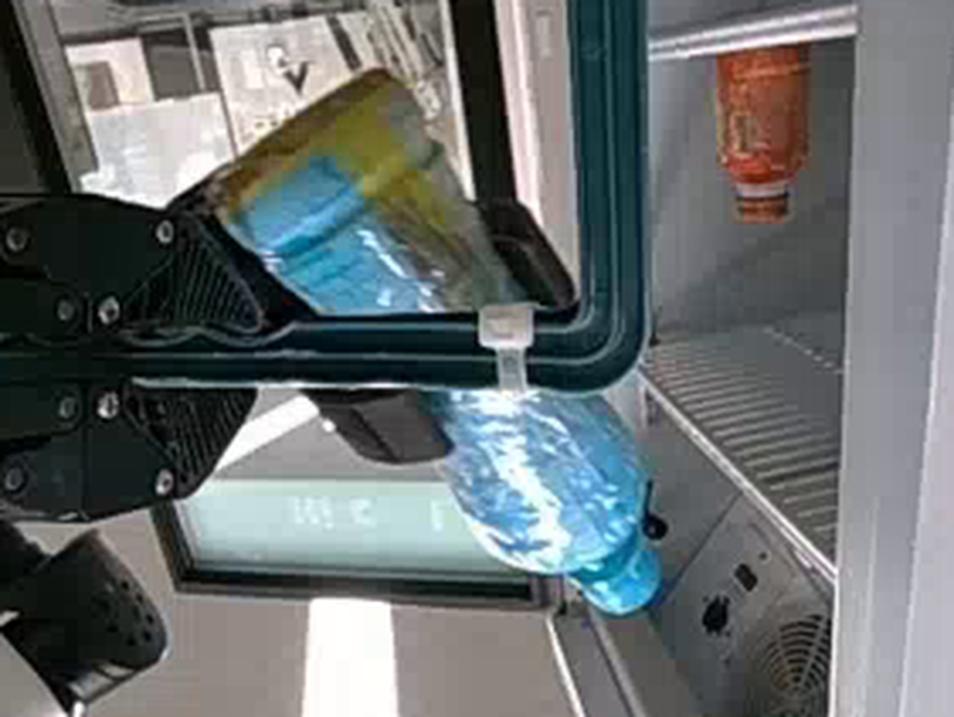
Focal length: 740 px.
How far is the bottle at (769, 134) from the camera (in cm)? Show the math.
Real span ≈ 5.9 cm
Edges: (721, 134), (806, 134)
Span in the image = 806 - 721 = 85 px
Distance from the camera = focal length × real span / span in the image = 740 × 5.9 / 85 = 51.4 cm
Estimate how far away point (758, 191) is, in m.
0.550
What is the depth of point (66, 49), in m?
0.810
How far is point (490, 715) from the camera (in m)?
1.881
